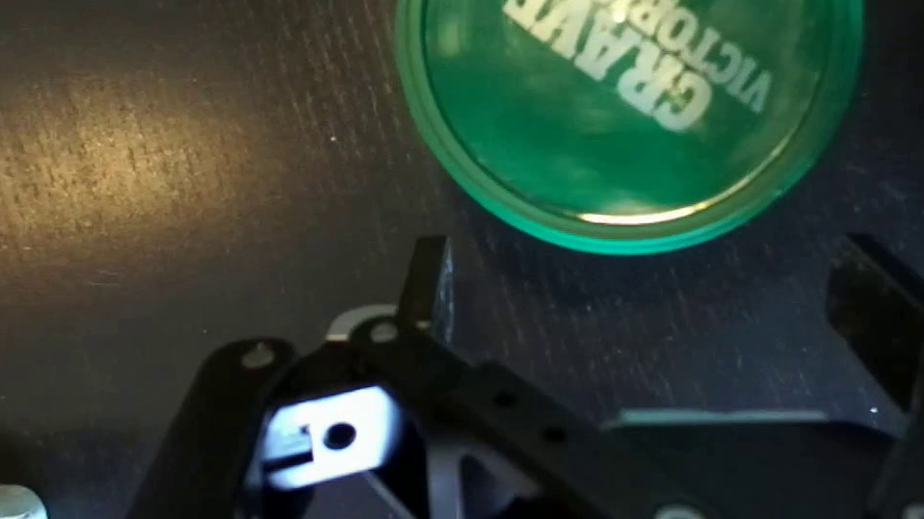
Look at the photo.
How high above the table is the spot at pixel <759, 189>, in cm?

It's 5.9 centimetres up.

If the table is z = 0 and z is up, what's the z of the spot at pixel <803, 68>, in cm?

It's 6.0 centimetres up.

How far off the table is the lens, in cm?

The camera is at 19.6 centimetres.

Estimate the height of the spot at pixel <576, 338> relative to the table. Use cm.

Its height is 0.0 centimetres.

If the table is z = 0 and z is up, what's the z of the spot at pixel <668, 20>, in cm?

It's 6.0 centimetres up.

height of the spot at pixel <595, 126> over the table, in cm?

Its height is 6.0 centimetres.

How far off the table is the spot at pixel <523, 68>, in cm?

It's 6.1 centimetres up.

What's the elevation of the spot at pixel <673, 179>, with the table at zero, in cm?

It's 6.0 centimetres up.

